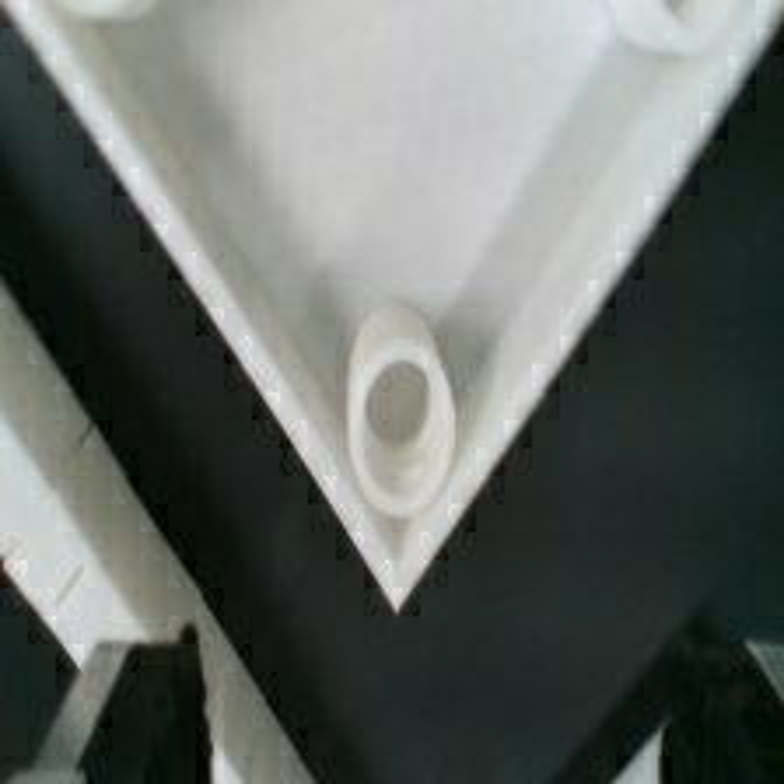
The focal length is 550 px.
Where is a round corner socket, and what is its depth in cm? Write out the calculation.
Location: (397, 477)
Edges: (348, 411), (453, 411)
Apparent span = 453 - 348 = 105 px
Real span: about 3.3 cm
Depth = focal length * real span / apparent span = 550 * 3.3 / 105 = 17.3 cm
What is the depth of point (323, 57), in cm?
17.4
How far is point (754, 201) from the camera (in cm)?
19.7
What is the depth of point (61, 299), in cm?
17.9
